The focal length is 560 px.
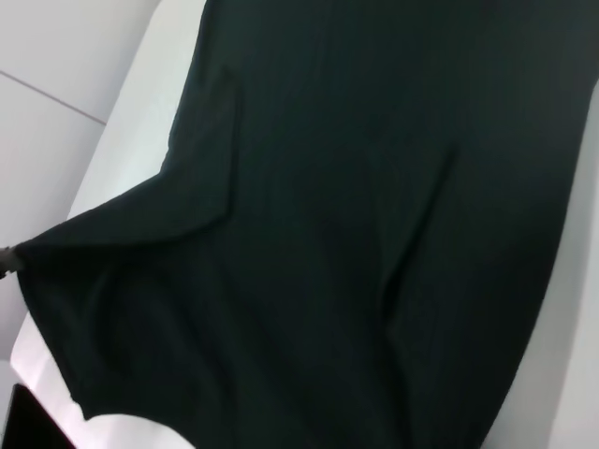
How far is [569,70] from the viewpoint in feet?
0.938

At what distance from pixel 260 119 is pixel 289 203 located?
108 millimetres

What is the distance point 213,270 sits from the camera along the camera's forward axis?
0.451 m

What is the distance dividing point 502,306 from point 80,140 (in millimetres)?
795

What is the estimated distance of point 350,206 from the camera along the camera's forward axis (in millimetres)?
368

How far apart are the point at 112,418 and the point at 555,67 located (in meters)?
0.415

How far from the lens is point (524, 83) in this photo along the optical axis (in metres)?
0.299

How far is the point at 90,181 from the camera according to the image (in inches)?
32.08

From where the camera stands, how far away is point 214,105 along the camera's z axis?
1.835 feet

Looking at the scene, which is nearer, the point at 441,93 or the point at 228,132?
the point at 441,93

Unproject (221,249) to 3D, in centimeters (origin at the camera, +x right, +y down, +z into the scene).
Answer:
(-6.8, 1.9, 45.9)

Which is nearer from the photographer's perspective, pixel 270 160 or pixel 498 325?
pixel 498 325

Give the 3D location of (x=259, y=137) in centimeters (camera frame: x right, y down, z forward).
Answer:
(-3.8, -7.5, 47.5)

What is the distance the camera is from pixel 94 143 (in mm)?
920

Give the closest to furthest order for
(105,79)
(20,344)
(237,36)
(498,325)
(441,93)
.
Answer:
1. (498,325)
2. (441,93)
3. (237,36)
4. (20,344)
5. (105,79)

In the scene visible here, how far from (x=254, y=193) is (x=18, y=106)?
1.898 ft

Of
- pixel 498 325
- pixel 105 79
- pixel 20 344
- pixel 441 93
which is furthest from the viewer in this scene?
pixel 105 79

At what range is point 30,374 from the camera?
678 mm

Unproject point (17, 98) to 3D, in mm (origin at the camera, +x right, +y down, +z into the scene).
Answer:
(-428, -190, 852)

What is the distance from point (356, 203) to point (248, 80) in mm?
216

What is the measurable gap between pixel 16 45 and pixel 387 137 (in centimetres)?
71.0

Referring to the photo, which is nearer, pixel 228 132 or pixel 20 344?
pixel 228 132

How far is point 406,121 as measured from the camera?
35.2cm
